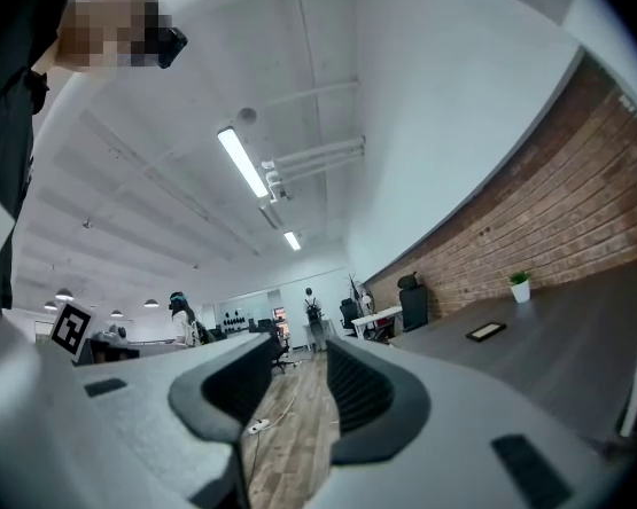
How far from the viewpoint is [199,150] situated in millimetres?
1847

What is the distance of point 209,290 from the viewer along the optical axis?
448.2 cm

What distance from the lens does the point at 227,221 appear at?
11.644 ft

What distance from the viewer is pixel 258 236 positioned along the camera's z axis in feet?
14.723

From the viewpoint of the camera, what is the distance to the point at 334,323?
4.480m

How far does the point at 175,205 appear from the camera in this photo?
8.433 feet

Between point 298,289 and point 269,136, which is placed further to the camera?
point 298,289

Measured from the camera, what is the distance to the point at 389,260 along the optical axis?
248.6 centimetres

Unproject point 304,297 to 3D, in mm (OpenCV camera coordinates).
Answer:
(-367, 1171, 4624)

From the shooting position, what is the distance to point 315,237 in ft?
16.780

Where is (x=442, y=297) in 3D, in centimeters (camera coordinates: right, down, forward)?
(129.7, 44.4, 160.4)

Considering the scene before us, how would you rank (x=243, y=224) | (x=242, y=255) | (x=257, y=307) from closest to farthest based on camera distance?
(x=243, y=224) < (x=257, y=307) < (x=242, y=255)

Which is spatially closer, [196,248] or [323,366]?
[323,366]

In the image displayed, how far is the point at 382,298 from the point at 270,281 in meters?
2.962

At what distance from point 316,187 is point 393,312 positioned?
2.498 m

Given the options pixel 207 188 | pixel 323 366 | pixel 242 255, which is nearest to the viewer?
pixel 207 188

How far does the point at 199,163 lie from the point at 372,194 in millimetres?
2546

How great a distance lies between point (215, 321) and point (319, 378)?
328.0 cm

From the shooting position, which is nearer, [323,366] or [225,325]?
[323,366]

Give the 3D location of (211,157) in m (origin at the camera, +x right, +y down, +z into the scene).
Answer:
(-1.501, -1.399, 2.028)

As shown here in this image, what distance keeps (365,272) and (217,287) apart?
161.76 inches

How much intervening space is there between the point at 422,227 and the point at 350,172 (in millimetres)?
1871

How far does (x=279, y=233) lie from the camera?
4642 millimetres
